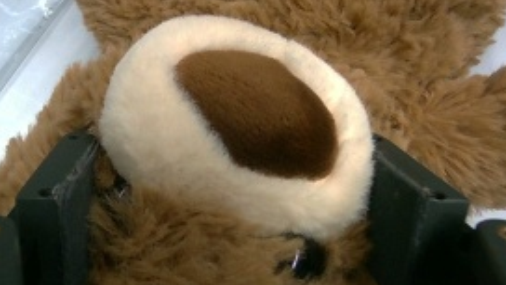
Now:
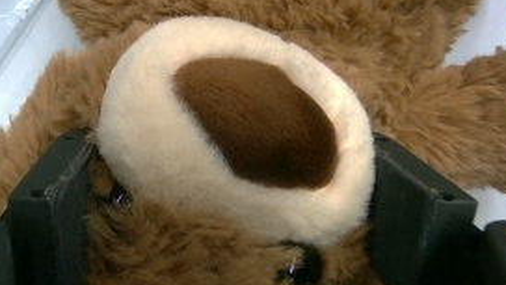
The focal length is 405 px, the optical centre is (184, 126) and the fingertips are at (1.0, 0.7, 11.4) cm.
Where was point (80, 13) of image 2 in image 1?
[101, 28]
